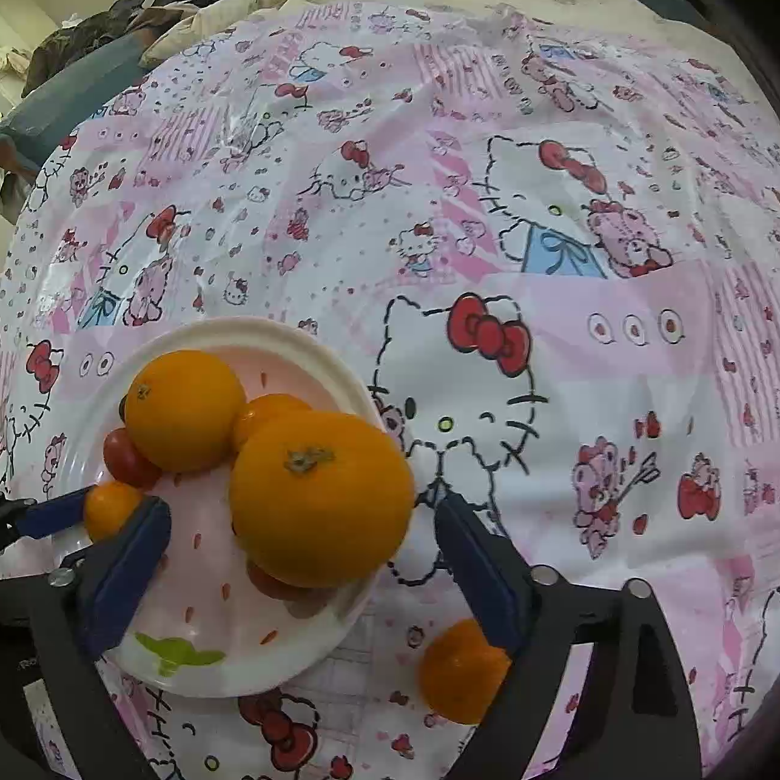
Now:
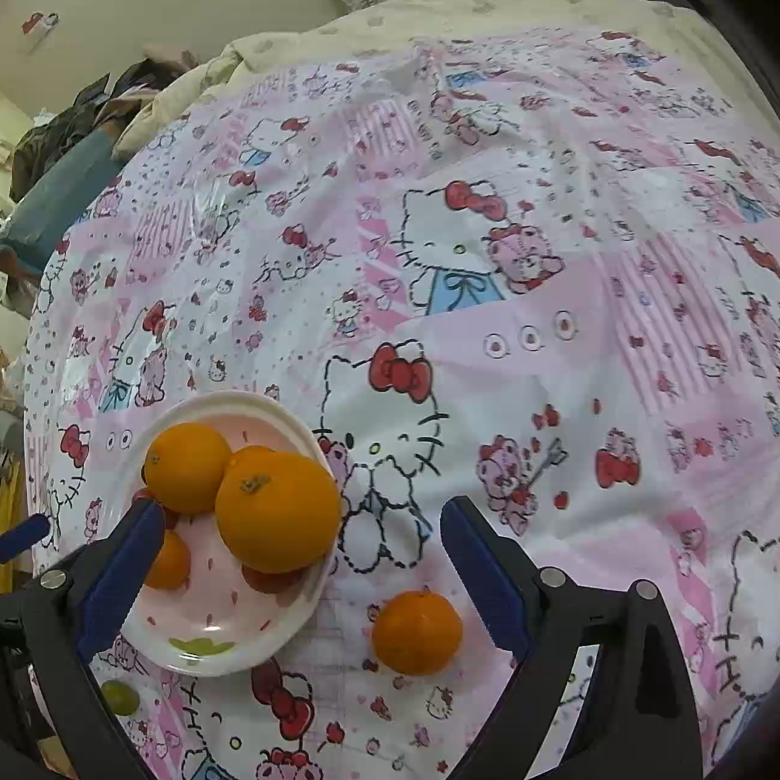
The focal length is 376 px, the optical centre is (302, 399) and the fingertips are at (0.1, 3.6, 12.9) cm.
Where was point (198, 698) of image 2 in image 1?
[167, 705]
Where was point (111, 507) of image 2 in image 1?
[77, 447]
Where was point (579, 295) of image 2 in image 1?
[687, 297]
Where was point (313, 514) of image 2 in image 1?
[385, 513]
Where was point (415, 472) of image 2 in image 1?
[498, 465]
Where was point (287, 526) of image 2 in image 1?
[353, 528]
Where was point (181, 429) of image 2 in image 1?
[181, 358]
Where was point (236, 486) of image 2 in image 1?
[277, 460]
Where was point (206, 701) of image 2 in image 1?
[178, 710]
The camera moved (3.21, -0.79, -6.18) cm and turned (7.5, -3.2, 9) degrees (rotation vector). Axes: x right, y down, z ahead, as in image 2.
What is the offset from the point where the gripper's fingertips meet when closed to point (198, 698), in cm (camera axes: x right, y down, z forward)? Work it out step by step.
Same point in image 1: (167, 705)
Lens distortion: too large to triangulate
Depth by eye ≈ 18.5 cm
Right of the camera ≈ -7.0 cm
Down from the camera ≈ 20.1 cm
Offset = (right, down, depth) - fingertips = (-7.0, 20.1, 18.5) - (0.1, 3.6, 12.9) = (-7.1, 16.5, 5.6) cm
Between the fingers? no
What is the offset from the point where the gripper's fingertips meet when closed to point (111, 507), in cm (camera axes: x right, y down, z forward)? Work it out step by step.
Same point in image 1: (77, 447)
Lens distortion: too large to triangulate
Depth by eye ≈ 26.6 cm
Right of the camera ≈ -15.4 cm
Down from the camera ≈ 8.7 cm
Offset = (right, down, depth) - fingertips = (-15.4, 8.7, 26.6) - (0.1, 3.6, 12.9) = (-15.5, 5.1, 13.7) cm
Between the fingers? no
